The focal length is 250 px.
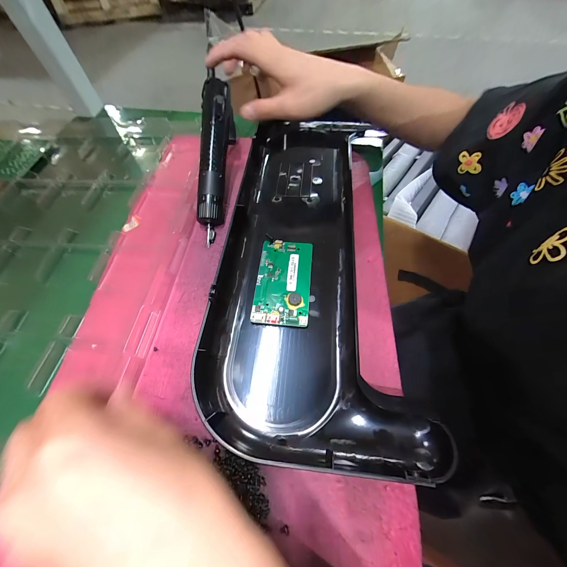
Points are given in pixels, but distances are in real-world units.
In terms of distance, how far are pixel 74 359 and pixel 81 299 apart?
0.238 feet

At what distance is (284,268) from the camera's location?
0.296 meters

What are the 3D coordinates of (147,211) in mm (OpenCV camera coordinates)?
(-194, -103, 364)

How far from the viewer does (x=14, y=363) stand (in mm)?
264

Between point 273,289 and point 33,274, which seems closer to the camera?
point 273,289

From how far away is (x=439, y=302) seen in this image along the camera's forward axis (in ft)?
1.376

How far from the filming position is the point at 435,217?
0.711m

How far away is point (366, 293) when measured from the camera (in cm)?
28.5

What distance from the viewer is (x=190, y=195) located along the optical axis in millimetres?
357

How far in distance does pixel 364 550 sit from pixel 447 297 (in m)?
0.362

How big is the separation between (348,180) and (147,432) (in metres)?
0.368

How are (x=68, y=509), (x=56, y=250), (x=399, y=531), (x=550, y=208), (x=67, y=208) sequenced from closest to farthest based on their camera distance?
(x=68, y=509) < (x=399, y=531) < (x=550, y=208) < (x=56, y=250) < (x=67, y=208)

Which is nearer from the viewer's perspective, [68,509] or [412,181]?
[68,509]

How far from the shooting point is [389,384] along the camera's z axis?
238 mm

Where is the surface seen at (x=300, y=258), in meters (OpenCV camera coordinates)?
(0.020, -0.029, 0.302)

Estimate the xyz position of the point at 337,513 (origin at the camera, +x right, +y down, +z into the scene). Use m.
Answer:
(0.041, 0.177, 0.195)

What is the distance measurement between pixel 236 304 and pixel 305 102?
23.7cm

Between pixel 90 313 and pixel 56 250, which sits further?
pixel 56 250

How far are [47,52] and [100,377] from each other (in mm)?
552

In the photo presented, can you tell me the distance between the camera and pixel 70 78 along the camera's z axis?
0.458m

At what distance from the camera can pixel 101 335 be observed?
0.902 feet

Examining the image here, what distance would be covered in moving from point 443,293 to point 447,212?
397mm

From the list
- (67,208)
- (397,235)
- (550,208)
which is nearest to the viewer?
(550,208)
